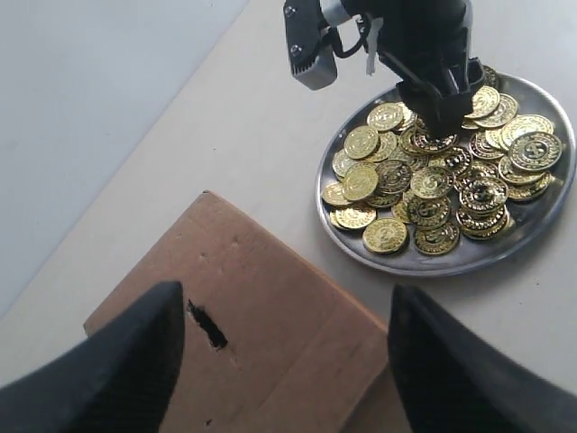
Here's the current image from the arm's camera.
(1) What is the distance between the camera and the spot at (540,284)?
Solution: about 0.289 m
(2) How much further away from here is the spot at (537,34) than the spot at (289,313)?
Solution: about 0.156 m
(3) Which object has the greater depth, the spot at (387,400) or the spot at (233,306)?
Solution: the spot at (233,306)
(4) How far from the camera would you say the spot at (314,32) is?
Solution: about 0.289 m
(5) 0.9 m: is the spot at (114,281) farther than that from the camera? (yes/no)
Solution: no
